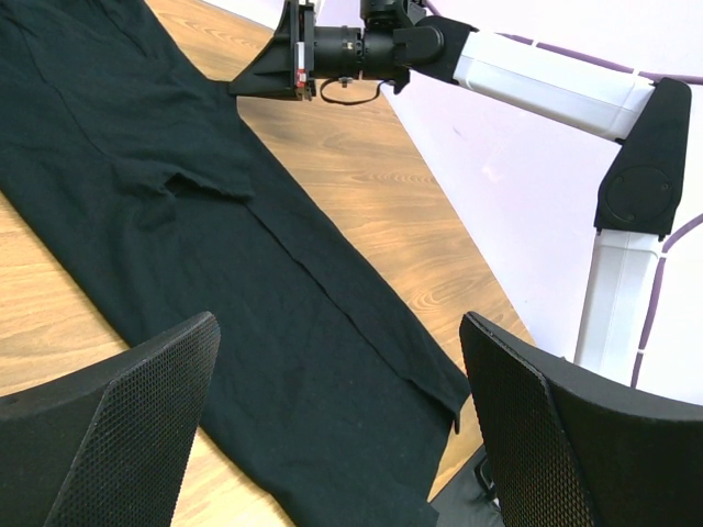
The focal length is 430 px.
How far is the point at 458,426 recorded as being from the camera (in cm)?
49.6

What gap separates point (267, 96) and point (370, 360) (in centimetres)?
32.9

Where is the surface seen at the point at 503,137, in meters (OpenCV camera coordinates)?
(0.283, -0.250, 0.811)

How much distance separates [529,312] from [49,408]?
841 mm

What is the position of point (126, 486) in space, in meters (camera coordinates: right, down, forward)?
(-0.049, 0.047, 0.091)

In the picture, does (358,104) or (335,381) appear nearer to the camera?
(335,381)

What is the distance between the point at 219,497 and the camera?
0.294m

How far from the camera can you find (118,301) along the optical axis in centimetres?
31.0

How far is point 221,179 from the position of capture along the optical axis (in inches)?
17.34

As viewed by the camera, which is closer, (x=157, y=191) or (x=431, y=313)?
(x=157, y=191)

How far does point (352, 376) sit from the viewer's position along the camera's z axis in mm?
432

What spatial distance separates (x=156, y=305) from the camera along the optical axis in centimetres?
32.8

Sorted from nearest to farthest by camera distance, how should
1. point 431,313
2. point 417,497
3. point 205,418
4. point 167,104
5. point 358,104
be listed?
point 205,418 → point 417,497 → point 167,104 → point 431,313 → point 358,104

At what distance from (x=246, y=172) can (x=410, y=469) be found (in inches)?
13.94

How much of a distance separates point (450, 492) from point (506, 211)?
54.7cm

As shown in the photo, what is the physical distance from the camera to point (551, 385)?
0.273 ft

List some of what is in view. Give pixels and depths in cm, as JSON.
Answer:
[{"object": "shirt", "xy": [220, 242], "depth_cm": 40.5}]

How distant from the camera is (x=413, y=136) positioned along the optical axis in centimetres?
92.9
